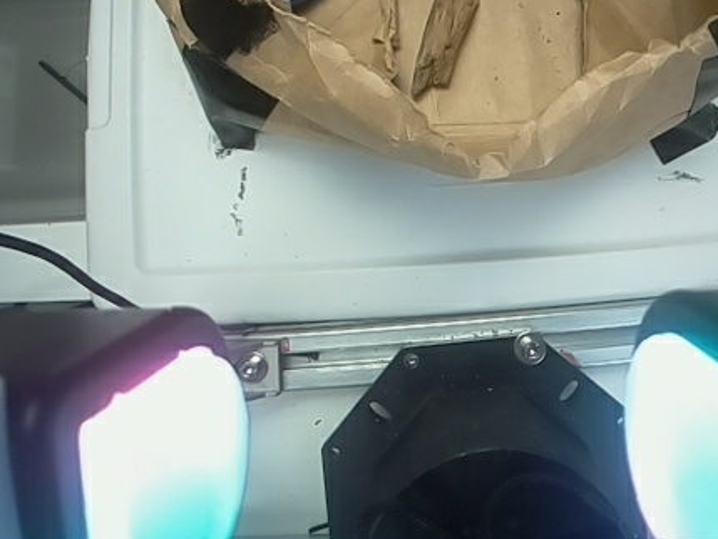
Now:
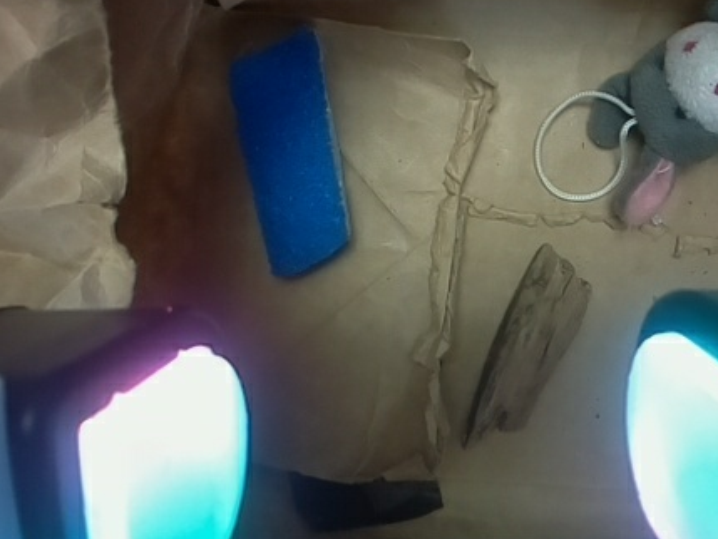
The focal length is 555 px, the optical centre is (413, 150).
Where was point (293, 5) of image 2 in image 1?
out of view
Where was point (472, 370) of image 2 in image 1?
[413, 57]
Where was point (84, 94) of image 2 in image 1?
out of view
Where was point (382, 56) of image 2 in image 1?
out of view
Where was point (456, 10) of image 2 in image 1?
out of view
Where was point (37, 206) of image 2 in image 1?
out of view
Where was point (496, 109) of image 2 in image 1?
out of view
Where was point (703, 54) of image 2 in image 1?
out of view
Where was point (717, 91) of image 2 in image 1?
out of view
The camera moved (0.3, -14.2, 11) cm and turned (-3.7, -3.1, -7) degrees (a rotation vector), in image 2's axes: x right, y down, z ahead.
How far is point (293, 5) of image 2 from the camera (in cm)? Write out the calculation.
Same point in image 1: out of view, so can't triangulate
Depth by eye ≈ 18.8 cm
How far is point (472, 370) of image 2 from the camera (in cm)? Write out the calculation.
Same point in image 1: (413, 57)
Lens distortion: small
Without the rotation = (413, 57) rotated by (3.7, 3.1, 7) degrees = (457, 22)
Parallax in y = 22 - 370 = -348 px
Pixels from centre = 22 - 150 = -128 px
Depth = (focal length · move down - pixels from centre · move ahead) / parallax = (555 · (-14.2) - (-128) · 11) / (-348) = (-7881 - (-1408)) / (-348) = -6473 / (-348) = 18.6 cm
